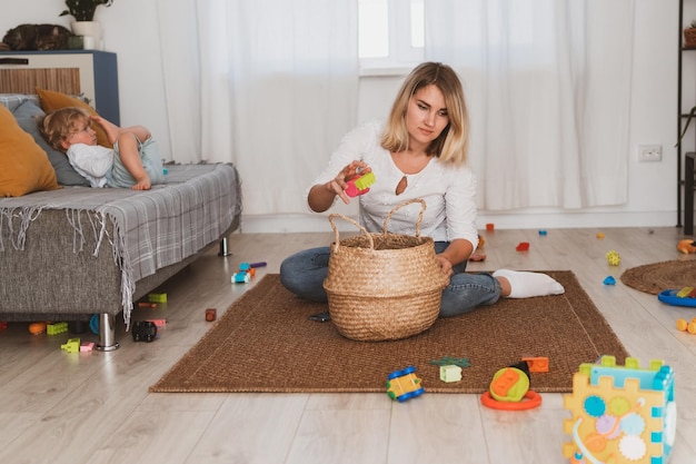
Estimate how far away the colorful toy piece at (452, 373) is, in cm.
219.1
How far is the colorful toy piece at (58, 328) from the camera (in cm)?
281.1
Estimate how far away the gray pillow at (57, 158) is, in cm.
343.0
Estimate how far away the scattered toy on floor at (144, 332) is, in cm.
268.8
